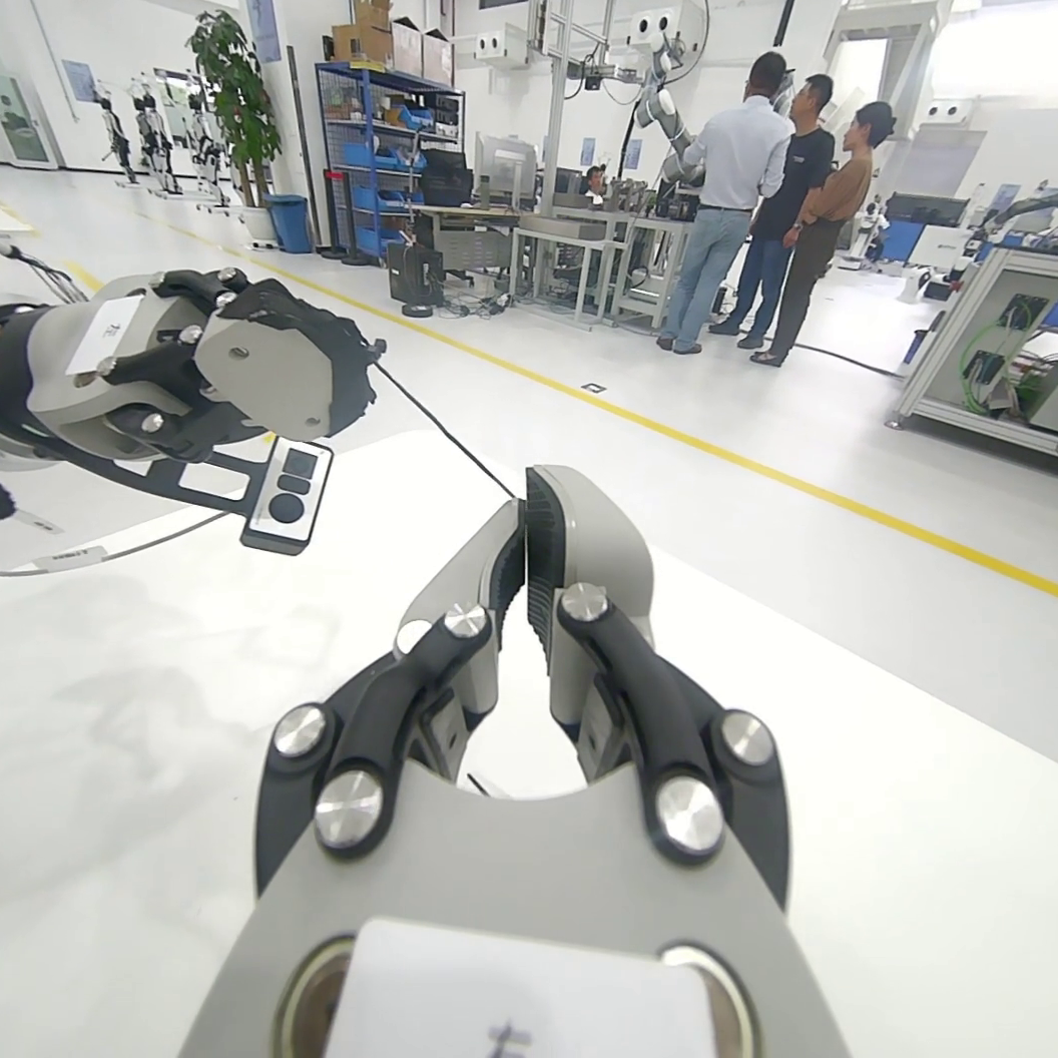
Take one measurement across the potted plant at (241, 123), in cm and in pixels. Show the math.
Physical span ~ 48.9 cm
Edge pixels: (222, 130), (273, 114)
Span in pixels = sqrt((273 - 222)**2 + (130 - 114)**2) = 53 px
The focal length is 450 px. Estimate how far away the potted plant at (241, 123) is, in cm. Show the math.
Distance = focal length * physical span / span in pixels = 450 * 48.9 / 53 = 415.2 cm
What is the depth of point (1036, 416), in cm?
224.5
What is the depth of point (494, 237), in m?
4.011
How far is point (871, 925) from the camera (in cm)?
24.9
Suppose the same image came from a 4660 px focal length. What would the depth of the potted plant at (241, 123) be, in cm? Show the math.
Distance = focal length * physical span / span in pixels = 4660 * 48.9 / 53 = 4299.5 cm
